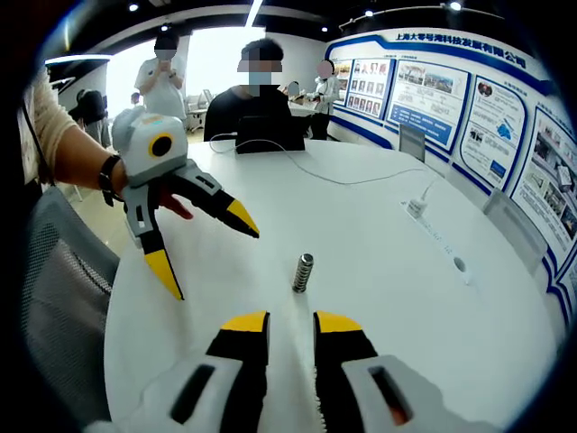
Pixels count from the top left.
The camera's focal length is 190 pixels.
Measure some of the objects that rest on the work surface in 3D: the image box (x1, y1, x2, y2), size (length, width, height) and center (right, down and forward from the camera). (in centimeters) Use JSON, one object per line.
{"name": "metal spring", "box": [292, 253, 314, 293], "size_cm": [1.2, 1.1, 5.8], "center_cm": [1.4, 6.5, 19.4]}

